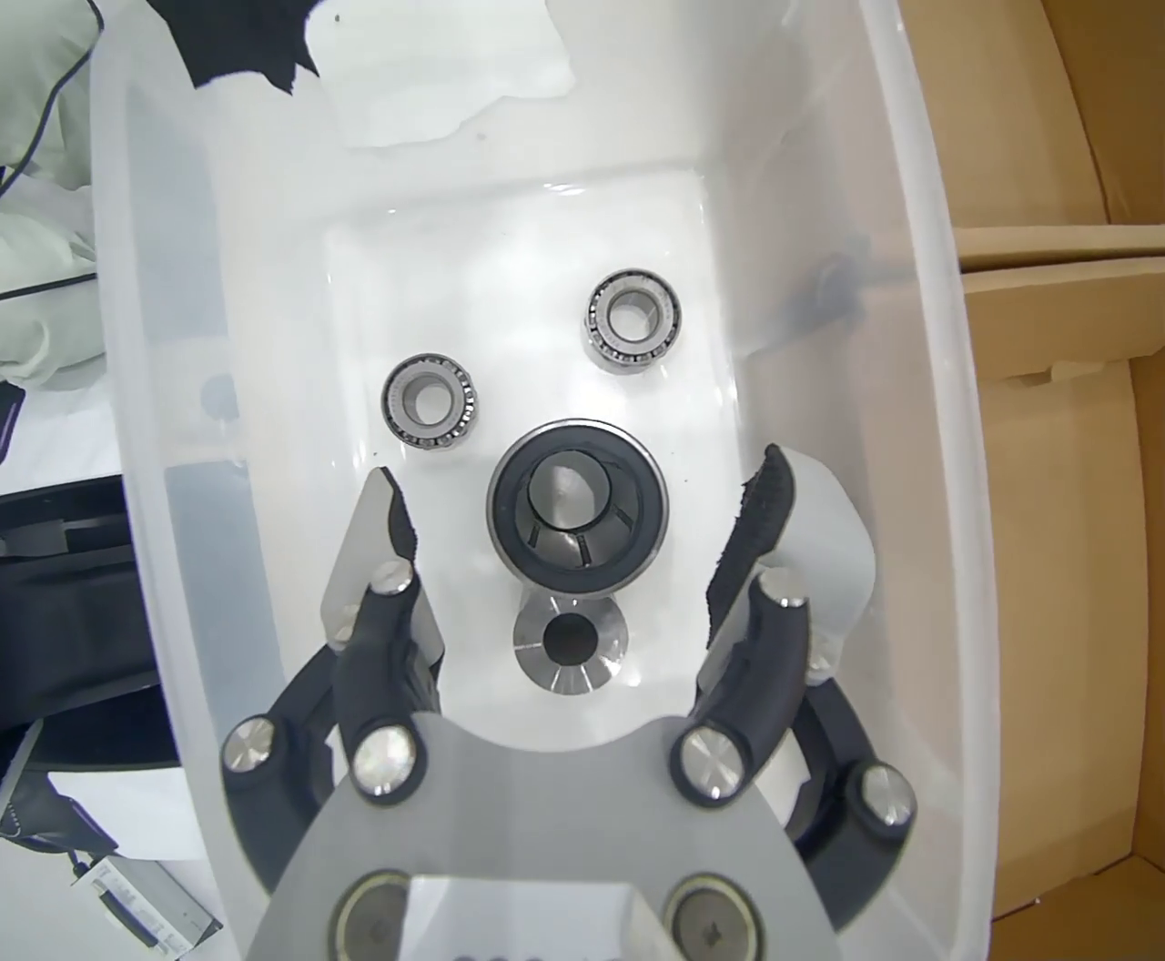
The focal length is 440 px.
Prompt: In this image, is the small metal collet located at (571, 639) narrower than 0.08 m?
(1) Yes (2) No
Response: 1

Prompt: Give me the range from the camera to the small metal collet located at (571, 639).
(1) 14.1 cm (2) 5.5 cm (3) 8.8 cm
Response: 1

